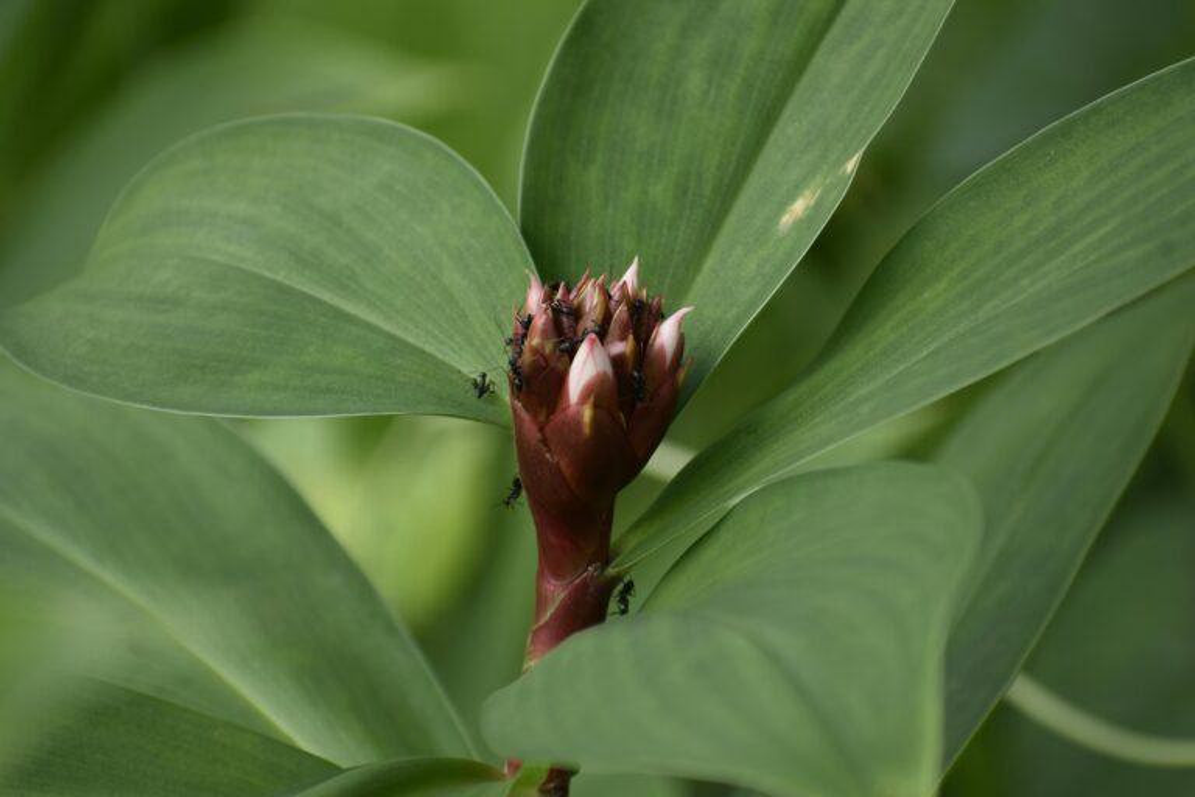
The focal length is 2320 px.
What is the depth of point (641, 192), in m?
0.465
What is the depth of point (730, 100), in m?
0.467
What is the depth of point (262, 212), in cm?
47.0
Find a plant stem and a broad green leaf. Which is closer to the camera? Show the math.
Plant stem: pixel (567, 593), depth: about 43.2 cm
Broad green leaf: pixel (1055, 480), depth: about 52.0 cm
Compare the depths: 43.2 < 52.0
Closer: plant stem
